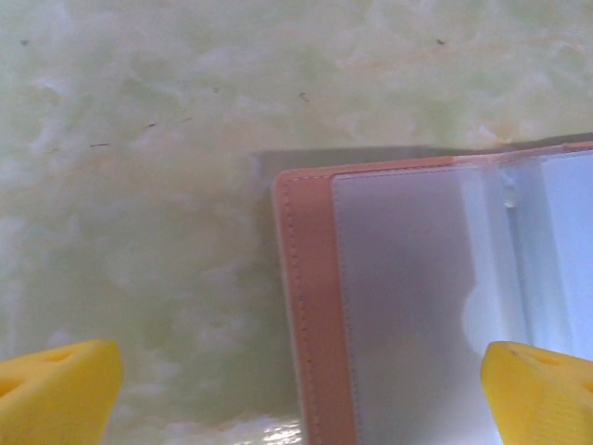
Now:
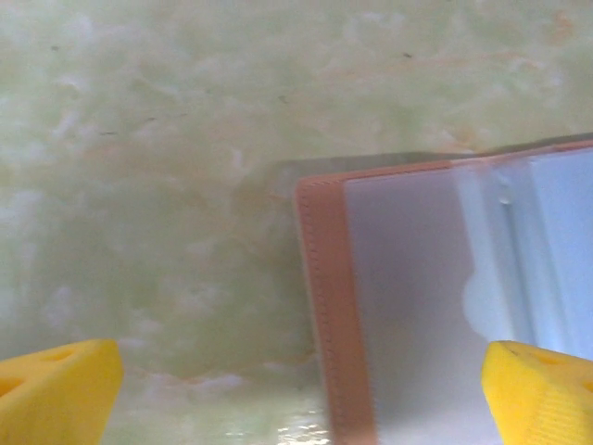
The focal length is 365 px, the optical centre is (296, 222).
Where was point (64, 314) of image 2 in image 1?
hidden
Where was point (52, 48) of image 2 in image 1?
[21, 42]
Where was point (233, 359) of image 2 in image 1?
[266, 398]
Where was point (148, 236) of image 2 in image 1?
[157, 265]
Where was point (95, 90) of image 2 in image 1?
[80, 93]
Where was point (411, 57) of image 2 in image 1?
[444, 43]
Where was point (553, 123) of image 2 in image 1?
out of view
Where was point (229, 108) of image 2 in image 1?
[242, 110]
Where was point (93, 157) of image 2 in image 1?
[83, 174]
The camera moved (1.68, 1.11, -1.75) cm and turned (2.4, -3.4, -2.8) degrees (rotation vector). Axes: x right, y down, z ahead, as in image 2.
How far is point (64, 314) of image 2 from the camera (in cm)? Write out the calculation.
In image 1: hidden, so can't triangulate
Depth ≈ 13.0 cm
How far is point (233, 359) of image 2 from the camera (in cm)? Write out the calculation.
In image 1: (266, 398)
Lens distortion: small
Without the rotation = (266, 398) rotated by (-2.4, 3.4, 2.8) degrees = (278, 415)
Disparity in y = 415 − 359 = 56 px
Pixels from centre = 415 − 222 = 193 px
Depth = (focal length × move down − pixels from centre × move ahead) ÷ disparity = (365 × 1.11 − 193 × (-1.75)) ÷ 56 = (405.15 − (-337.75)) ÷ 56 = 742.9 ÷ 56 = 13.3 cm
